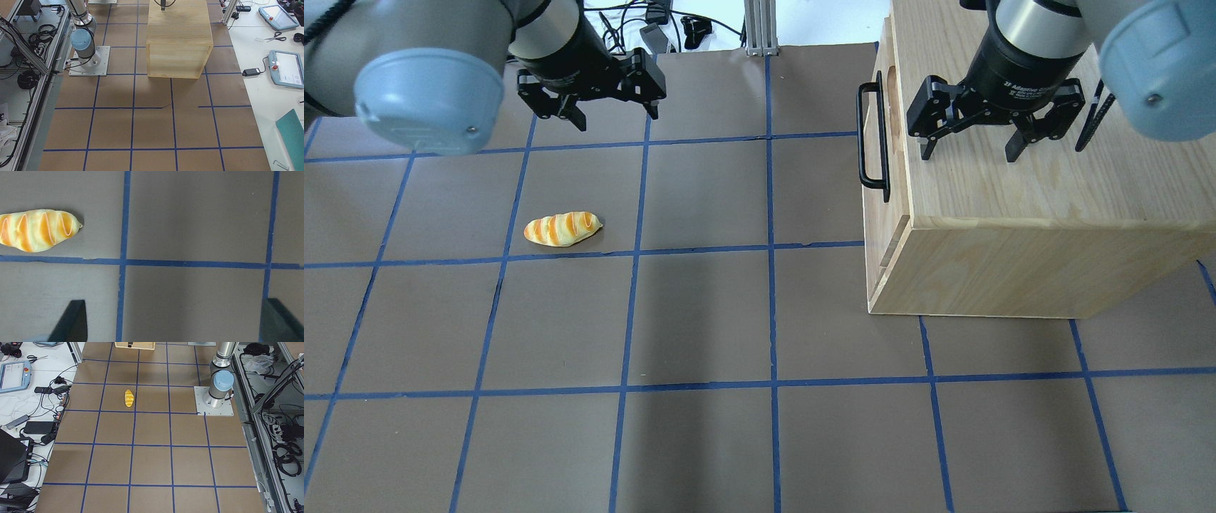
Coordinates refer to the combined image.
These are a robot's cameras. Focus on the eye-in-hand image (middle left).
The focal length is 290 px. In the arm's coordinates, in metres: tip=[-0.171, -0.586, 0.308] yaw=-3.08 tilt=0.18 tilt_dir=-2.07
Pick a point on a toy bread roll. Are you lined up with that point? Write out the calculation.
Toy bread roll: at (33, 230)
Going straight down, the gripper lands at: (146, 250)
Gap right in the image ≈ -0.162 m
Gap up in the image ≈ 0.035 m
Image right, in the arm's axes = (cos(yaw), sin(yaw)) = (cos(-3.08), sin(-3.08)) = (-0.998, -0.062)
Image up, in the arm's axes = (-sin(yaw), cos(yaw)) = (0.062, -0.998)
Move = gap right × image right + gap up × image up = -0.162 × (-0.998, -0.062) + 0.035 × (0.062, -0.998) = (0.164, -0.025) m
Goal = tip + move = (-0.171, -0.586) + (0.164, -0.025) = (-0.007, -0.611) m
Length of the move = √(0.164² + (-0.025)²) = 0.166 m
Lined up (within 0.02 m)? 0.166 ≥ 0.02, so no
